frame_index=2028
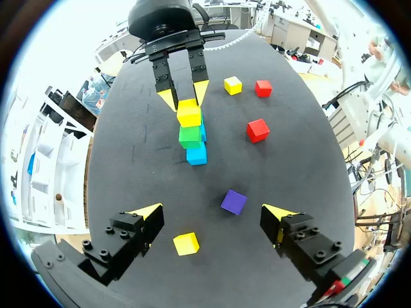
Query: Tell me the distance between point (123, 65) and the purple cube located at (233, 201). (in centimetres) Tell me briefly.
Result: Close to 74.1 cm.
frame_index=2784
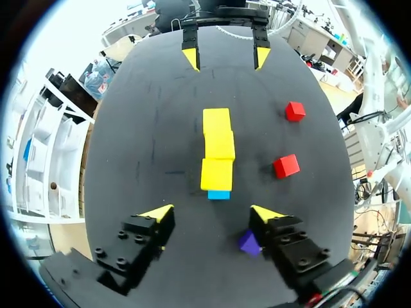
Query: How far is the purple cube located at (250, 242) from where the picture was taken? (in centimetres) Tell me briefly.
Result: 16.0 cm.
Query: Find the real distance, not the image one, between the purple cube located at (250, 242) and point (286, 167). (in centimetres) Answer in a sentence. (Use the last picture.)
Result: It comes to 12.8 cm.
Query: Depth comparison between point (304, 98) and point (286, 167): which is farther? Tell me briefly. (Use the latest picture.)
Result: Point (304, 98).
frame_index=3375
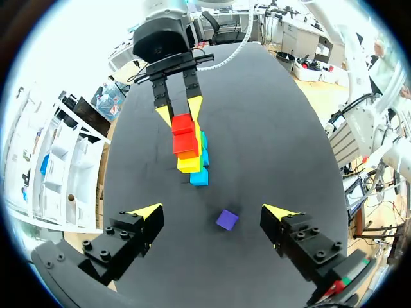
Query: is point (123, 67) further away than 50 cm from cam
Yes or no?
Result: Yes
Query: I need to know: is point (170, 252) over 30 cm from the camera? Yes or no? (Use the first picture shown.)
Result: No
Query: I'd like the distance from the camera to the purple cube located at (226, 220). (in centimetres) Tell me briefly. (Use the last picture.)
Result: 21.9 cm, roughly.
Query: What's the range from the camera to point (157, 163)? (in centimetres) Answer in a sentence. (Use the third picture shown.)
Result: That's 32.3 cm.
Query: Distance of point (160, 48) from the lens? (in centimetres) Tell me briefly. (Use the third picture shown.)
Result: Roughly 12.9 cm from the viewpoint.
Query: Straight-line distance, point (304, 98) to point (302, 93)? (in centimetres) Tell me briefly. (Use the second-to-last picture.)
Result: Around 1.3 cm, point to point.
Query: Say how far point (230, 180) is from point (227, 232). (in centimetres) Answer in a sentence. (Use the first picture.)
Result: I get 9.0 cm.
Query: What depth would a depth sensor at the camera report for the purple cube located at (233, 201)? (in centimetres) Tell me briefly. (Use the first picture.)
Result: Estimated at 19.0 cm.
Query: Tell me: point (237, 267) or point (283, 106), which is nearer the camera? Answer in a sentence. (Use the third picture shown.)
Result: It's point (237, 267).
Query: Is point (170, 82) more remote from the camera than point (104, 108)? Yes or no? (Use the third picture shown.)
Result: No
